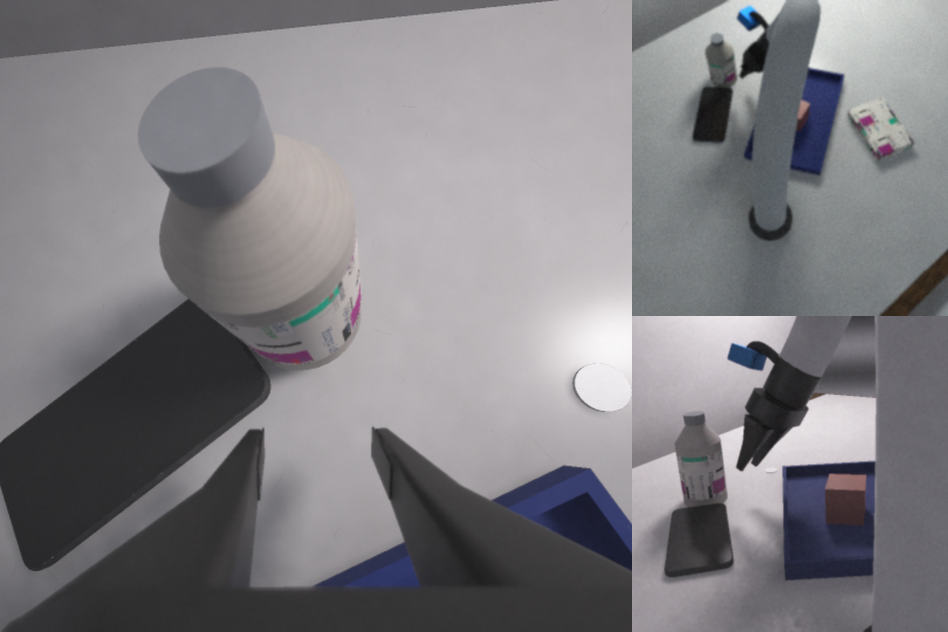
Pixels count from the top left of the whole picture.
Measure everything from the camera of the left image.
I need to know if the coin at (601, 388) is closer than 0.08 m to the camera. No.
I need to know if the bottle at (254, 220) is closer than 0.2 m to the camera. Yes.
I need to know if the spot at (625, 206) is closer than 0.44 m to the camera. Yes.
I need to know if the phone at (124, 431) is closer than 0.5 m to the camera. Yes.
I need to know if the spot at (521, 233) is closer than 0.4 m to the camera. Yes.
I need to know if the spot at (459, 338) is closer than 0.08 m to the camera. No.
